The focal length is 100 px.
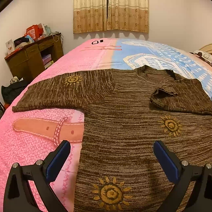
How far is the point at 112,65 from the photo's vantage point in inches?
13.24

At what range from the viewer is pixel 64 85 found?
0.25 metres

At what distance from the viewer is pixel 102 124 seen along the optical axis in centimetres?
16.5

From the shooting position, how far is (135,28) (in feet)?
4.57

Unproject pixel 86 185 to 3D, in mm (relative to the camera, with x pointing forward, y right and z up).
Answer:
(97, -27, -100)

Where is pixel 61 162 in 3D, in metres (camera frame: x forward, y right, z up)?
(0.079, -0.044, -0.054)

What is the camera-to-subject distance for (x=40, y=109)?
19.2 centimetres

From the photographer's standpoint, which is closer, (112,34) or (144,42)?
(144,42)

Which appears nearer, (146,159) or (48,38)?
(146,159)

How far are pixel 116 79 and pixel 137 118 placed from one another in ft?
0.45

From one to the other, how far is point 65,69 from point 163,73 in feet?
1.17

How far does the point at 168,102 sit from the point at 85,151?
0.640 feet

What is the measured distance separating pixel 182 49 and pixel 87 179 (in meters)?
2.52

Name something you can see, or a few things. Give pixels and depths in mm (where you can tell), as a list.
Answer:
- sun motif [110, 194]: 88 mm
- curtain [110, 16]
- bed cover [28, 155]

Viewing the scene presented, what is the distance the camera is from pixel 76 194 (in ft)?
0.29

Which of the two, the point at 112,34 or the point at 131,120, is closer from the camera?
the point at 131,120

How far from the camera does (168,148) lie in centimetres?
12.7

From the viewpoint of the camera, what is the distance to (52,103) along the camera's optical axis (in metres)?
0.19
